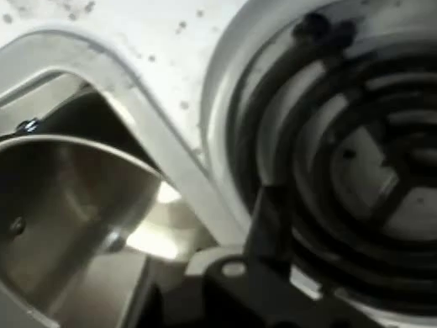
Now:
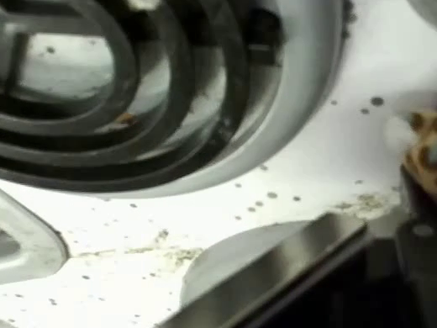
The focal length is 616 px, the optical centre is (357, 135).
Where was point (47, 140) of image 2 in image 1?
[405, 269]
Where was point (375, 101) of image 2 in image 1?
out of view
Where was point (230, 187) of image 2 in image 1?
out of view
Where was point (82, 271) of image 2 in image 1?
out of view
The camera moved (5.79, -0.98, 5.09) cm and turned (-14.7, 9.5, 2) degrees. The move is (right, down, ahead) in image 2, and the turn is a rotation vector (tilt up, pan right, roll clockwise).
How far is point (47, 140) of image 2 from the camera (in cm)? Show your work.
In image 1: (405, 269)
Lens distortion: small
Without the rotation = (405, 269) rotated by (14.7, -9.5, -2) degrees = (304, 109)
Disparity in x = 304 - 47 = 257 px
Pixels from centre = 304 - 357 = -53 px
Depth = (focal length * move right - pixels from centre * move ahead) / disparity = (616 * 5.79 - (-53) * 5.09) / 257 = (3566.64 - (-269.77)) / 257 = 3836.41 / 257 = 14.9 cm
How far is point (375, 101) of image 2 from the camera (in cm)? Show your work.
In image 1: out of view, so can't triangulate
Depth by eye ~ 14.8 cm
